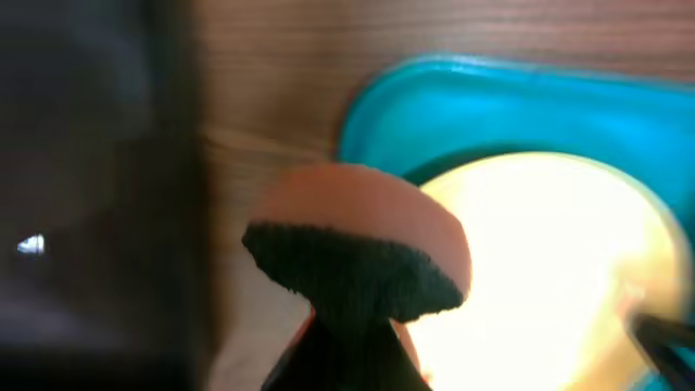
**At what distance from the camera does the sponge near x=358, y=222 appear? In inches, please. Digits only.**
2.7

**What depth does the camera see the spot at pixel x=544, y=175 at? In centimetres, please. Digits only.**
19.6

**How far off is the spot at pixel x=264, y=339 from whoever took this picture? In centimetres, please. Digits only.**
25.2

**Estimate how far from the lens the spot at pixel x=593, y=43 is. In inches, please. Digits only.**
7.2

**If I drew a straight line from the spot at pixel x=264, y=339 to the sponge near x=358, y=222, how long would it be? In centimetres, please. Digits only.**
21.5

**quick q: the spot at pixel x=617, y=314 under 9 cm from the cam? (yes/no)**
no

